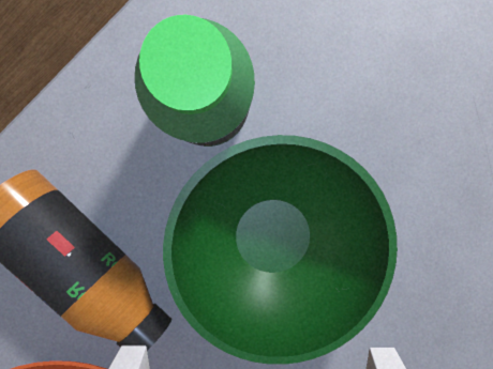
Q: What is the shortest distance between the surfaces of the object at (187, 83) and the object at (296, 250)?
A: 0.5 centimetres.
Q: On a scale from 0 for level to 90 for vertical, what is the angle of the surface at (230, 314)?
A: 59°.
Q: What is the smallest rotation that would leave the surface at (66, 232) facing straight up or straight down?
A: 48°.
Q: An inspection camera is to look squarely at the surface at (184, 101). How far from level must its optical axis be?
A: 90°.
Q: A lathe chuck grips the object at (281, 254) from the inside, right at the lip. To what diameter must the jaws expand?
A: 10.8 centimetres.
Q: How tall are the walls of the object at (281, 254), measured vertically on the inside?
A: 4.8 centimetres.
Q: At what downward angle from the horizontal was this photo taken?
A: 86°.
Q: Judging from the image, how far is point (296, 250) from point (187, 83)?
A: 14.1 centimetres.
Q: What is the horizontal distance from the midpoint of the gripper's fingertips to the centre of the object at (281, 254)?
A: 2.3 centimetres.
